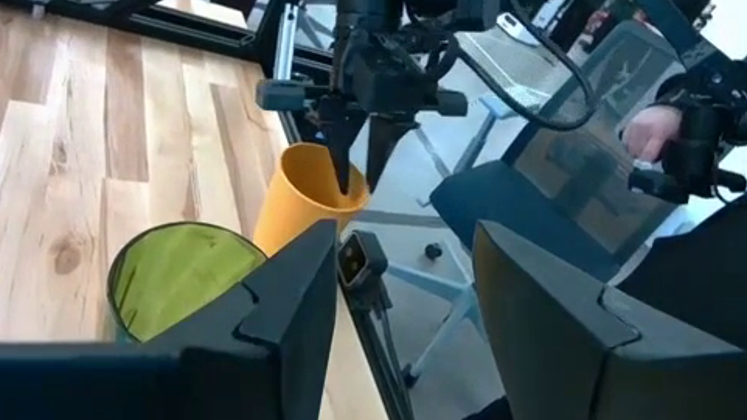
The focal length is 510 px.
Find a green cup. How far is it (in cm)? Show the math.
Pixel: (187, 260)
Opposite edges: (111, 308), (232, 232)
Size in the image = √((232 − 111)² + (308 − 232)²) = 143 px
True size ≈ 7.2 cm
Distance = focal length × true size ÷ size in the image = 510 × 7.2 ÷ 143 = 25.7 cm
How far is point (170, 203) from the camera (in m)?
0.502
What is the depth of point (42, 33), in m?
0.620
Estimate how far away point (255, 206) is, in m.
0.555
